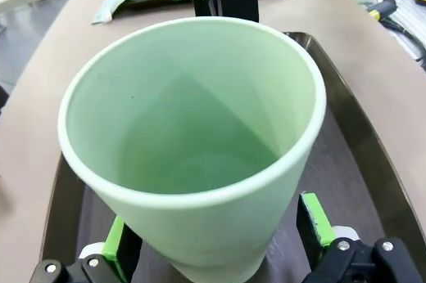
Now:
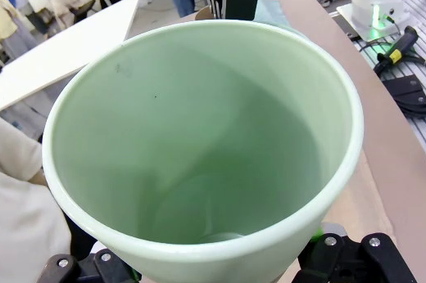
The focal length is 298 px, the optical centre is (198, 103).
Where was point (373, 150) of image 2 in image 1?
[368, 65]
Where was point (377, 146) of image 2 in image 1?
[371, 62]
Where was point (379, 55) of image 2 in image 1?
hidden
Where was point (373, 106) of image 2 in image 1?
[360, 28]
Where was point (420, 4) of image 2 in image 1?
out of view
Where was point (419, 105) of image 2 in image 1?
hidden
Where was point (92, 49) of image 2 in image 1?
out of view
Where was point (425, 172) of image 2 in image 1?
out of view
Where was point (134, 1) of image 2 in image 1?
out of view
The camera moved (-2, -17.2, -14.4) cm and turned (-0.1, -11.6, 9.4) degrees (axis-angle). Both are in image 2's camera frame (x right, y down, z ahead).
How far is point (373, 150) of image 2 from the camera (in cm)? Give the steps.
In image 1: (368, 65)
Lens distortion: too large to triangulate
Estimated depth ≈ 43.8 cm
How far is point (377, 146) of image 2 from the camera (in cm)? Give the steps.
In image 1: (371, 62)
Lens distortion: too large to triangulate
Estimated depth ≈ 44.0 cm
